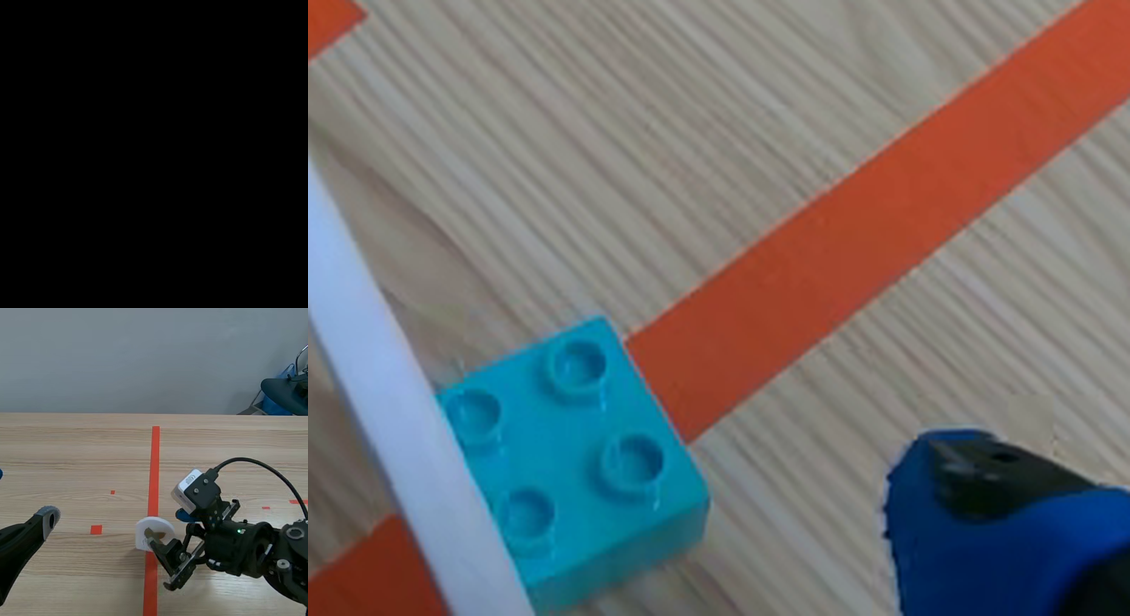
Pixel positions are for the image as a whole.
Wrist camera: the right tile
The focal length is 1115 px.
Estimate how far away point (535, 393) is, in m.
0.15
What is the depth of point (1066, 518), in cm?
9.5
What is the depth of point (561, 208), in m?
0.19
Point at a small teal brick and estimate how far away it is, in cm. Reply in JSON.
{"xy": [581, 467], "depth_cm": 14.8}
